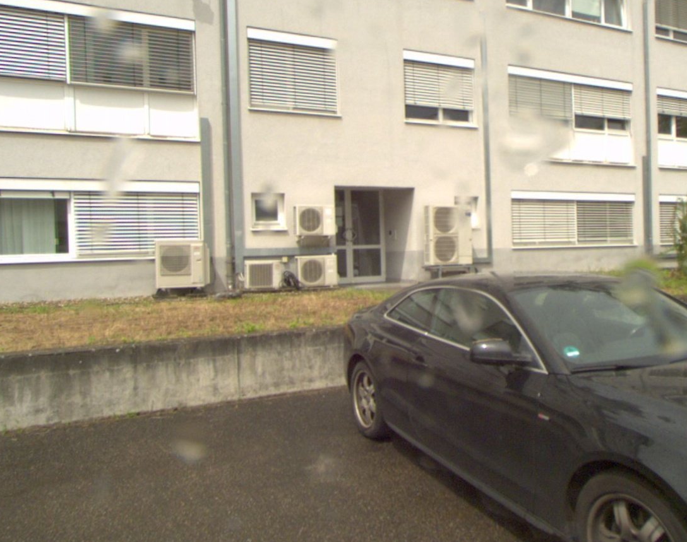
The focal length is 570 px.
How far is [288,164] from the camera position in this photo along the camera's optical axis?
38.6ft

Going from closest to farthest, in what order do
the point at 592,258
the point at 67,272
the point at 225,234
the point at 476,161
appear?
the point at 67,272 → the point at 225,234 → the point at 476,161 → the point at 592,258

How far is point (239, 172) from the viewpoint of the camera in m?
11.3

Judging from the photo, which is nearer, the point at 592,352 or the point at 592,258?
the point at 592,352

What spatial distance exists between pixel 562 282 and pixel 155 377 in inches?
354

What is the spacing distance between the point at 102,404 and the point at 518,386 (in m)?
4.16

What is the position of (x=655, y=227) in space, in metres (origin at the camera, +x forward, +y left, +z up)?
(15.32, -8.85, 1.23)

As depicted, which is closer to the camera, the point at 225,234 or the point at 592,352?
the point at 592,352

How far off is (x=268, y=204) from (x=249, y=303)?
227 centimetres

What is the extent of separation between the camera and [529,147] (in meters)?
14.0

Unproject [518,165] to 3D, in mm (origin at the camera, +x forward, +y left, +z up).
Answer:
(13643, -4332, 2588)

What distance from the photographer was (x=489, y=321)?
3.34 meters

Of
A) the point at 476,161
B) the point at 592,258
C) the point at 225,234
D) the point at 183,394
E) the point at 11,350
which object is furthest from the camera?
the point at 592,258

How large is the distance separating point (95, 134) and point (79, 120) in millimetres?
340

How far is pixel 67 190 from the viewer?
1045 centimetres

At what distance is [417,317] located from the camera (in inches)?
165

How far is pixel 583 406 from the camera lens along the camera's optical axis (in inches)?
104

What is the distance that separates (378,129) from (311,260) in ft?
10.5

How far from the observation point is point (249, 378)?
238 inches

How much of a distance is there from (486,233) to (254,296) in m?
5.74

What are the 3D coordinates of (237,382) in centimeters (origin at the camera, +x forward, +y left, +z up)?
(600, 104, -112)

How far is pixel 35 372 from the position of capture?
5421 millimetres

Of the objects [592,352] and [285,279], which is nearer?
[592,352]
